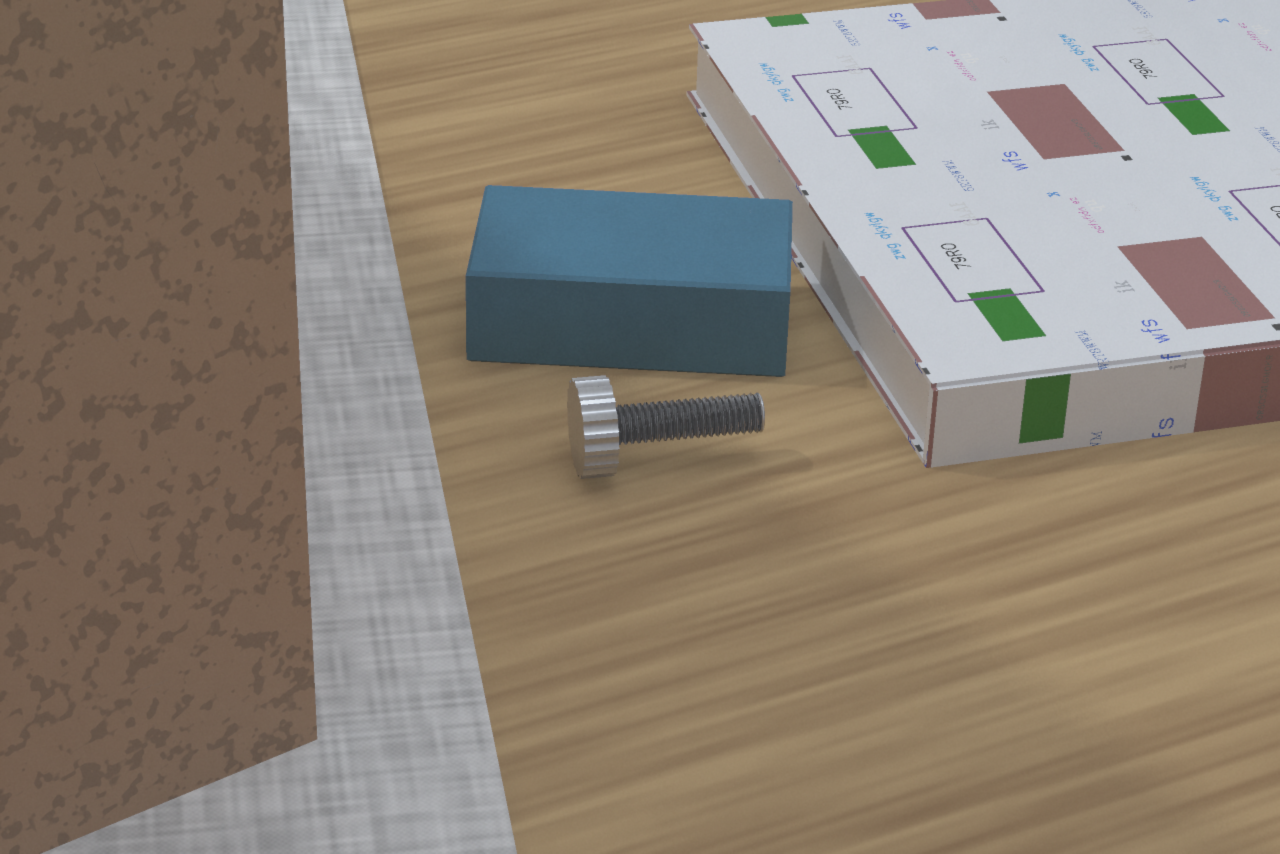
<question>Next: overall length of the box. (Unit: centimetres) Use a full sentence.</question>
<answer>The span of the box along its longest direction is 6.4 centimeters.</answer>
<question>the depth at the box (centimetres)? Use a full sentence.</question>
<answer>Along the camera's viewing axis, the box is 56.5 centimeters out.</answer>
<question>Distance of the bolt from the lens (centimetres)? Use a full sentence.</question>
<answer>The depth at the bolt is 53.8 centimeters.</answer>
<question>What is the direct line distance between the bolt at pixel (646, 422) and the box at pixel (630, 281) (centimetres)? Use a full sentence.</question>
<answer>A straight line from the bolt at pixel (646, 422) to the box at pixel (630, 281) would be 3.9 centimeters long.</answer>
